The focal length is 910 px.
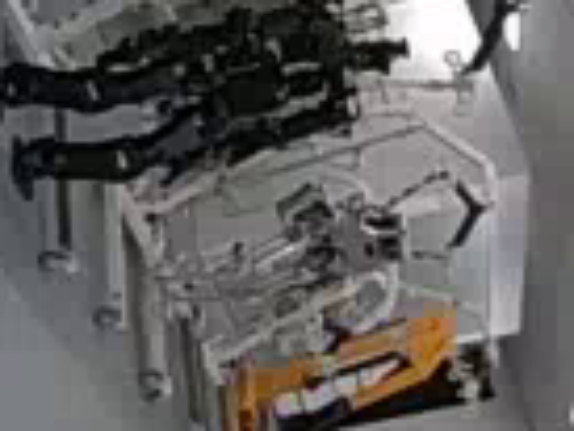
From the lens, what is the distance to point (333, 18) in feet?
9.439

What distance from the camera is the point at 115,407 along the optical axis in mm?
3389

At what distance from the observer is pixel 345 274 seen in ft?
13.747

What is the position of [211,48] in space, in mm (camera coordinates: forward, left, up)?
(2858, 238, 510)

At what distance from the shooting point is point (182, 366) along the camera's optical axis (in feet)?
15.358

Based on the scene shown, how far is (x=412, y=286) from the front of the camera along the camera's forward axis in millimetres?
5301

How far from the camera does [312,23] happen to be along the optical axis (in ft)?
9.399

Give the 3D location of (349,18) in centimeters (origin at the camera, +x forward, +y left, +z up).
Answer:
(311.5, -19.9, 64.3)

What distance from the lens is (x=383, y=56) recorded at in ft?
9.819

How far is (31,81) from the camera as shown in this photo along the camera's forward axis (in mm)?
2891

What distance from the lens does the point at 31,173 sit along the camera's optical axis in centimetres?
292.5

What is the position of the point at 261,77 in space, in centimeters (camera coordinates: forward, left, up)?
(300.2, 8.8, 44.0)
